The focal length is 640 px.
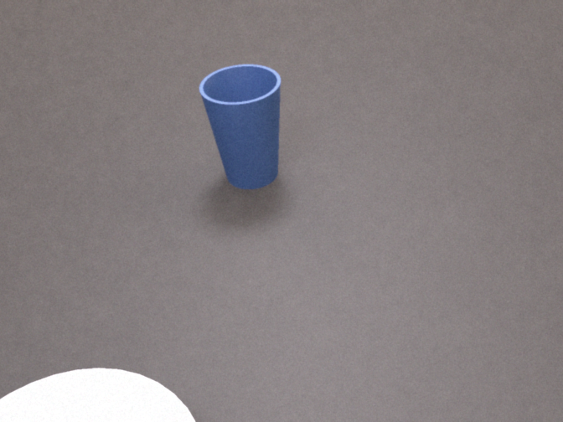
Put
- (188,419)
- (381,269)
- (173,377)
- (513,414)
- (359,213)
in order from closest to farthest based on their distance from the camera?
(188,419) → (513,414) → (173,377) → (381,269) → (359,213)

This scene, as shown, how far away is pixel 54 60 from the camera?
84.7 cm

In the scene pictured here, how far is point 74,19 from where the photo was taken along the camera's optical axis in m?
0.951

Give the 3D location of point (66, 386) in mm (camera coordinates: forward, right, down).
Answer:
(387, -129, 106)

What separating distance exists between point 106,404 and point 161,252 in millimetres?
169

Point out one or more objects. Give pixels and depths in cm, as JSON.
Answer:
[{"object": "cup", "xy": [245, 122], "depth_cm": 53.9}]

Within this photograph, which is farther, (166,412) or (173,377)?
(173,377)

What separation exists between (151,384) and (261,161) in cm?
25.4

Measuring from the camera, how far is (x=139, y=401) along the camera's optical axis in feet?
1.260

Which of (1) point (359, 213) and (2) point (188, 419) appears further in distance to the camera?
(1) point (359, 213)

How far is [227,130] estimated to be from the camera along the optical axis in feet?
1.799

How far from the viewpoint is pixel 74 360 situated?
18.00 inches

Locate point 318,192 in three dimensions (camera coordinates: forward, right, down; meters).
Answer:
(0.582, 0.034, -0.016)

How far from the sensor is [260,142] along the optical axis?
560mm

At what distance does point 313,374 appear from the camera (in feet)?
1.413

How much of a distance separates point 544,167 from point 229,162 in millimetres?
285

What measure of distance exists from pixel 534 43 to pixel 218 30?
0.408 meters

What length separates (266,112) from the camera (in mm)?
542
